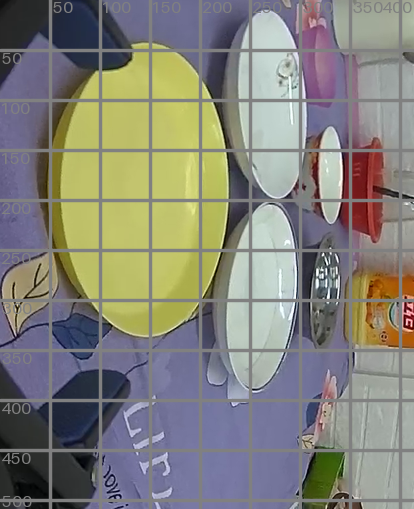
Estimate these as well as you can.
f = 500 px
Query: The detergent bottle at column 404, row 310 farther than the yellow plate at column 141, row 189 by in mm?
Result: 546 mm
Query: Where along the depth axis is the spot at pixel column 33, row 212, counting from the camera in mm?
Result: 231 mm
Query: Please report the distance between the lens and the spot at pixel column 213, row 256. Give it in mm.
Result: 371 mm
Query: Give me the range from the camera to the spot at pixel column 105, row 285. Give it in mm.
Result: 286 mm
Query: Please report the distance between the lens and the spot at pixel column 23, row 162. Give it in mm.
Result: 224 mm
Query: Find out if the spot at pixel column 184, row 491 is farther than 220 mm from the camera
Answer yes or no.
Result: Yes
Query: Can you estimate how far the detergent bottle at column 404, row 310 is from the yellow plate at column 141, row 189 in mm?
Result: 695 mm
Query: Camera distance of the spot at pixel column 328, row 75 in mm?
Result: 582 mm
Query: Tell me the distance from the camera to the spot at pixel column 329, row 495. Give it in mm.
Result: 979 mm
